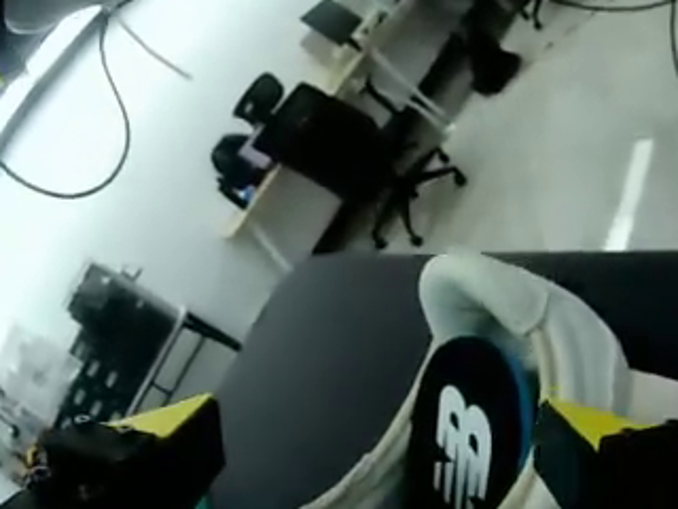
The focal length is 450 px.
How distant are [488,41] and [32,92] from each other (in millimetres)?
3165

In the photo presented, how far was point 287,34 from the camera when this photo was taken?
3163 mm

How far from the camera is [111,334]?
93.84 inches

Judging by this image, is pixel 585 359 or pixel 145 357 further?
pixel 145 357

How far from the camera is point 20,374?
7.312 feet

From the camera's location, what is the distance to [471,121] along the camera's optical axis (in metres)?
2.504

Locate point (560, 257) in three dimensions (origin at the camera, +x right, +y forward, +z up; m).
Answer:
(0.143, 0.265, -0.003)

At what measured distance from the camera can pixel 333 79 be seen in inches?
121.77

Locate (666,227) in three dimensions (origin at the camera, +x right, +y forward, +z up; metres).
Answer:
(0.879, 0.973, 0.062)

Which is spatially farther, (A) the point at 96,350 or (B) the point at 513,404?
(A) the point at 96,350

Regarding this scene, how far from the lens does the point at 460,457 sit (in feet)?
0.492

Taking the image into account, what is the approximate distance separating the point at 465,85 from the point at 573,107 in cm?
140.9

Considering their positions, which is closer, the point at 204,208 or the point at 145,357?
the point at 145,357

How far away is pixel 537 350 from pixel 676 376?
89mm

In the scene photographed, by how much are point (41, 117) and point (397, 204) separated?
2575 mm

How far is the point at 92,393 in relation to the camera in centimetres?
234.4

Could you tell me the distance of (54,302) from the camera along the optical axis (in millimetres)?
2624

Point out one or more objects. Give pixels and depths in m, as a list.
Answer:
- black insole (458,444): 0.153 m
